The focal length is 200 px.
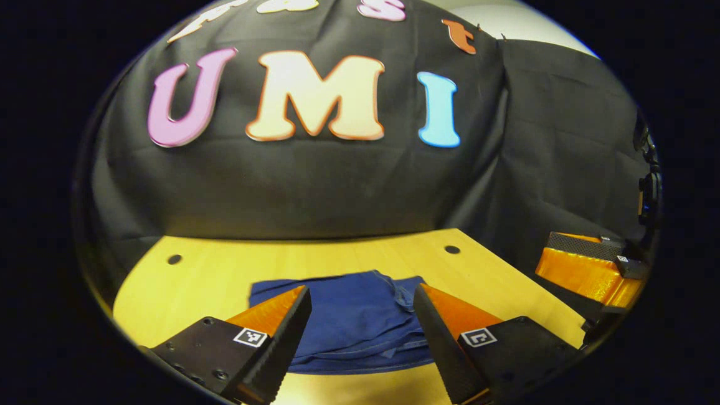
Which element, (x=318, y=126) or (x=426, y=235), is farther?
(x=426, y=235)

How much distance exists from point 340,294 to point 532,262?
0.715m

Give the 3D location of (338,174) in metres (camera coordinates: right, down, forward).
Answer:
(-0.056, -0.082, 0.514)

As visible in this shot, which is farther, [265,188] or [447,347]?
[265,188]

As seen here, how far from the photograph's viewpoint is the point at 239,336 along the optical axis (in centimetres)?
5.6

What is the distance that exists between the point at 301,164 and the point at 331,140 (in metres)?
0.100

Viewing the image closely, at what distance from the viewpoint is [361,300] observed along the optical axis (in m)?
0.342

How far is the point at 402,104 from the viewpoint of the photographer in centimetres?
49.5

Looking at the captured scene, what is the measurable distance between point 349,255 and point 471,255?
0.372m

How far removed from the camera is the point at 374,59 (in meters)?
0.414

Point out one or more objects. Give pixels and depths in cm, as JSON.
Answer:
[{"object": "jeans", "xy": [357, 318], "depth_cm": 29.1}, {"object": "wooden table", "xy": [215, 277], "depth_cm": 35.1}]

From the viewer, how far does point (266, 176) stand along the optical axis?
456 millimetres

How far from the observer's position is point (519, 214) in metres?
0.565

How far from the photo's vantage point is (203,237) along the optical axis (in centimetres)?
48.0

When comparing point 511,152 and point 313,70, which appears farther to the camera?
point 511,152

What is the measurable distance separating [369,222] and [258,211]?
32.5cm

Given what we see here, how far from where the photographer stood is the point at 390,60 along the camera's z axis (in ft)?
1.412

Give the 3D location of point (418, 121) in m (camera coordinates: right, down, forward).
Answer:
(0.172, -0.272, 0.528)
